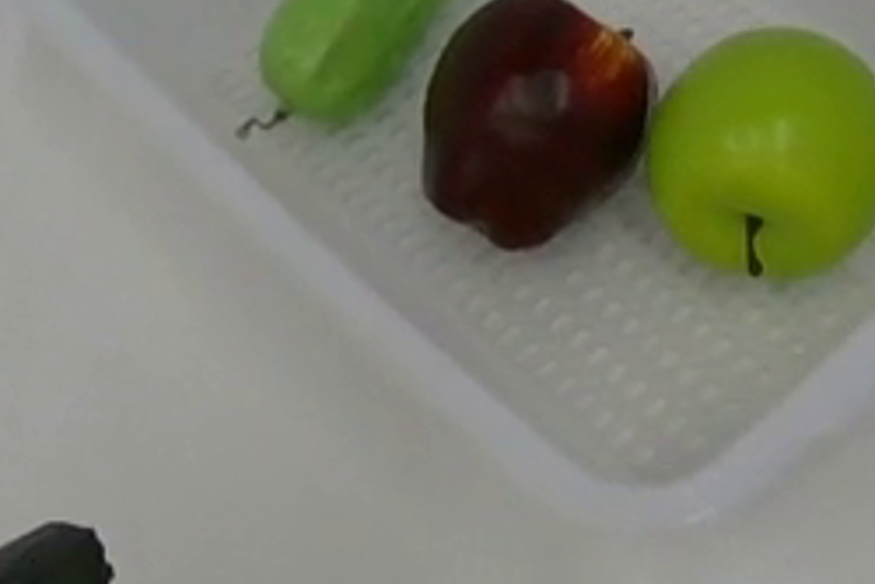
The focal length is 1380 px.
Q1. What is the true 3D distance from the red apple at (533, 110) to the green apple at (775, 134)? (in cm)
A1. 7.7

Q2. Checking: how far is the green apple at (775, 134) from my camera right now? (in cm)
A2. 41.9

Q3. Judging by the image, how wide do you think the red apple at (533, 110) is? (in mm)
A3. 71

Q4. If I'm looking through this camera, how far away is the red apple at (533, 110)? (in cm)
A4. 43.8

